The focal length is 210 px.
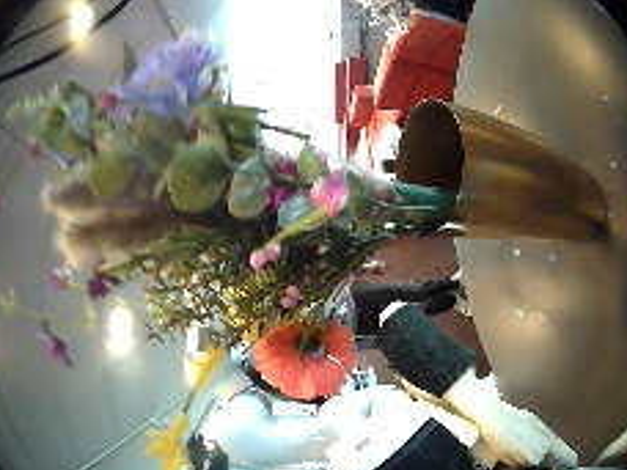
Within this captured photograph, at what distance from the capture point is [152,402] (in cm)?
122.8

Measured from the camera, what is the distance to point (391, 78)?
1.186 metres

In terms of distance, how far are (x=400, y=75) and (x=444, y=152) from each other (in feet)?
4.884

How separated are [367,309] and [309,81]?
16.004 ft

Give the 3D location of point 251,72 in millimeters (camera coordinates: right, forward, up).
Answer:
(-1297, 3681, 3462)

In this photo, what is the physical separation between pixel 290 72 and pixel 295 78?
0.172 meters

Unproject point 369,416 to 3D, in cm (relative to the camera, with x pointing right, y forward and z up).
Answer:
(10.8, 29.7, -34.2)

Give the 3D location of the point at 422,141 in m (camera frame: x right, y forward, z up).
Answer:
(0.096, 0.166, 0.086)

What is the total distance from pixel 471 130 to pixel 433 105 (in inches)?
1.86

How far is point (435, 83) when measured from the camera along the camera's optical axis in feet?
3.792

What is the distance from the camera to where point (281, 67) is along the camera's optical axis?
12.319ft

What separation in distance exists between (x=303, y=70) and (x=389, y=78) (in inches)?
148.99

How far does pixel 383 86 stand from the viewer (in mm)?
1266

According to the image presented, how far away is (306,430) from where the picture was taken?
0.847 feet

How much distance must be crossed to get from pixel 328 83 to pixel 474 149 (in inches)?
207.48

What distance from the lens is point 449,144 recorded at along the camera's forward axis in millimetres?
158

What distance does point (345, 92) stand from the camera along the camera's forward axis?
4072 mm

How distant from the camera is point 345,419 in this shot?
0.958 feet
